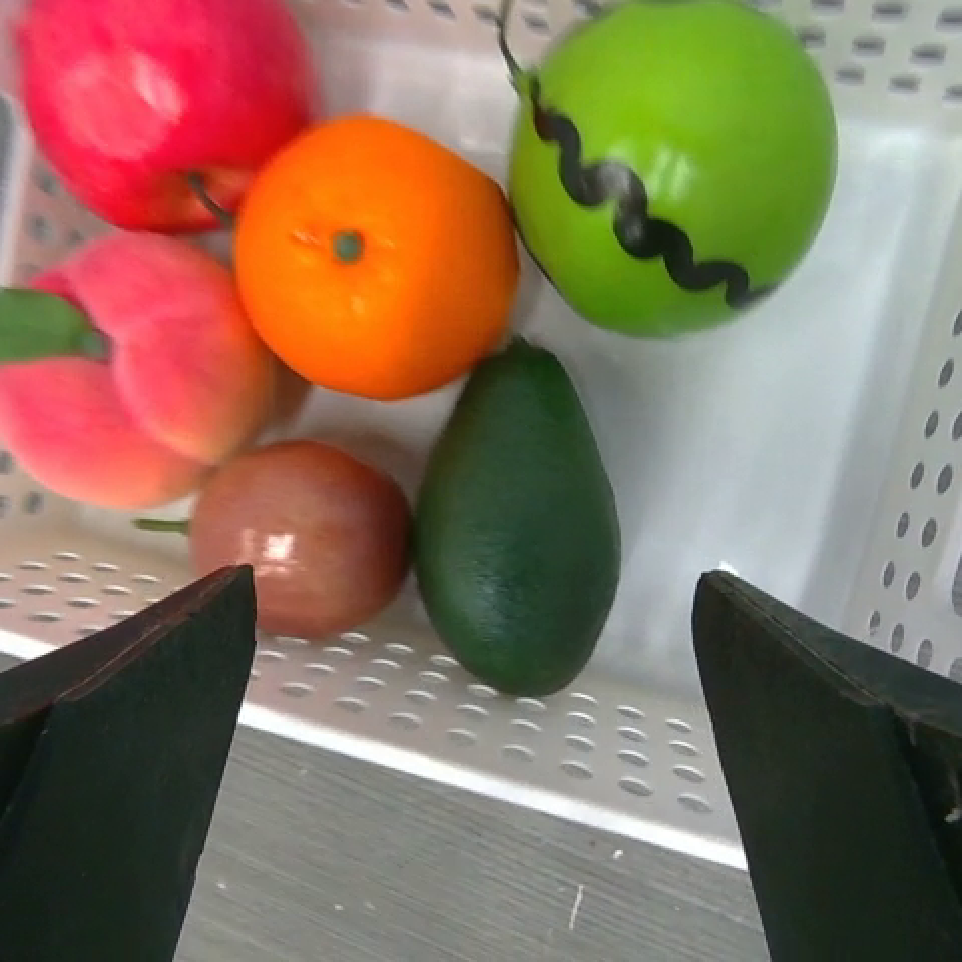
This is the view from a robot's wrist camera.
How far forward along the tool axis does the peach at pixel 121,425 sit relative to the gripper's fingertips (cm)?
6.4 cm.

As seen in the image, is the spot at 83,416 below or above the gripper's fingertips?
Above.

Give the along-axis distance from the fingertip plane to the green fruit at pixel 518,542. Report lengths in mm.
38 mm.

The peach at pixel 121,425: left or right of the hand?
Left.

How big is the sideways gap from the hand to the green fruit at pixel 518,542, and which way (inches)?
0.4 in to the right.

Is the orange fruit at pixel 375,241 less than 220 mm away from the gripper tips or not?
Yes.

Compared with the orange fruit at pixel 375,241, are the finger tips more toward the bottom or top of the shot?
Bottom.

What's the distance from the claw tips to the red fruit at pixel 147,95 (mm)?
148 mm.

